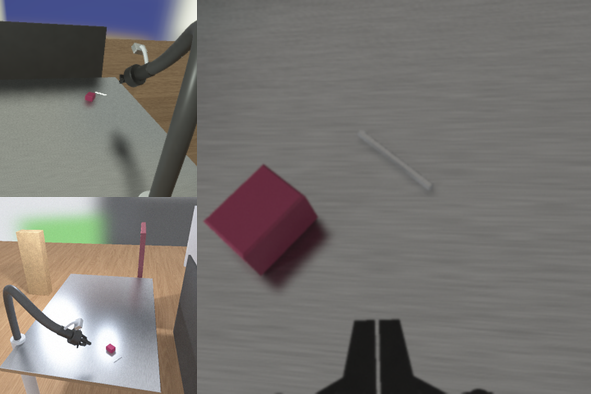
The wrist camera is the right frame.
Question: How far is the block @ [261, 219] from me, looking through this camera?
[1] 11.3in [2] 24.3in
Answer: [1] 11.3in

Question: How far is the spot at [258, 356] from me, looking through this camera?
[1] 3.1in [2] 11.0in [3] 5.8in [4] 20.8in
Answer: [2] 11.0in

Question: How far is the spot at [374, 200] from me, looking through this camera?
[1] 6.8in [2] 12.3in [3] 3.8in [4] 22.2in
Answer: [2] 12.3in

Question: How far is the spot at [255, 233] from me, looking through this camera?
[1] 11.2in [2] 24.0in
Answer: [1] 11.2in

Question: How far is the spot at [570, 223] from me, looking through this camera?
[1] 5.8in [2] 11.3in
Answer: [2] 11.3in

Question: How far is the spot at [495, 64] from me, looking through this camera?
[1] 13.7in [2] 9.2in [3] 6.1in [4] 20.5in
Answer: [1] 13.7in

